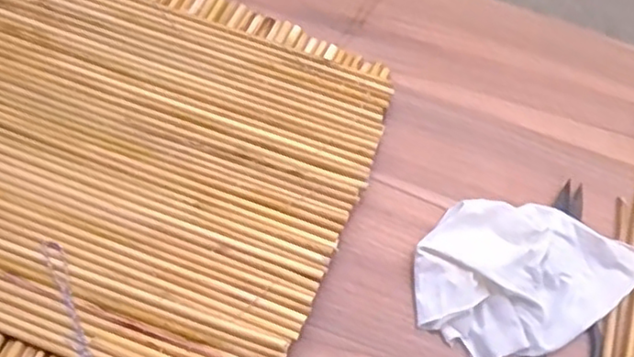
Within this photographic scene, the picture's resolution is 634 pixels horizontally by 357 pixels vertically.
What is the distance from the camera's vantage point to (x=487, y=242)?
58.8 centimetres

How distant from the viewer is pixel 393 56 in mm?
707

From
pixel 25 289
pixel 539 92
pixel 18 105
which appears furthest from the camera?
pixel 539 92

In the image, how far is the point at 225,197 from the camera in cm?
59.6

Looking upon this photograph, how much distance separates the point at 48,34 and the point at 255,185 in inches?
10.40

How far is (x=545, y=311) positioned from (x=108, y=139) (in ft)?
1.38

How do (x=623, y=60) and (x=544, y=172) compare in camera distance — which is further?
(x=623, y=60)

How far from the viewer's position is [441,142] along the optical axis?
658 millimetres

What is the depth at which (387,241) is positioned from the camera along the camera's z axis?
60.9 centimetres

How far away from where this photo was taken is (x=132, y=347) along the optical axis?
0.52 meters

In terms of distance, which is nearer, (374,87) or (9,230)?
(9,230)

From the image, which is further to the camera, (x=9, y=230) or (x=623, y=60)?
(x=623, y=60)

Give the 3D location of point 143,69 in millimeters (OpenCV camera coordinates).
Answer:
(-169, -103, 656)

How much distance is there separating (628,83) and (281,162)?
37.5 centimetres

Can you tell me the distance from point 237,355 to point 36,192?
0.23 meters

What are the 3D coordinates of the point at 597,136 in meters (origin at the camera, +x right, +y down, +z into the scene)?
(0.282, -0.039, 0.686)

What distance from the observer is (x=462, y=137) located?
665 millimetres

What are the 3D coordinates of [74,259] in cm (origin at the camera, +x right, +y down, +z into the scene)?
(-20.7, 7.0, 55.5)

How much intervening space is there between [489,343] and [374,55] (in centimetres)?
31.4

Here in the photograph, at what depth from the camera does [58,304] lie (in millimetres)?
528

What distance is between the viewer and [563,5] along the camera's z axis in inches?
45.05

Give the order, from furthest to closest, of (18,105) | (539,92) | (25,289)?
1. (539,92)
2. (18,105)
3. (25,289)

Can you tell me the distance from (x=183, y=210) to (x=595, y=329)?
378 millimetres
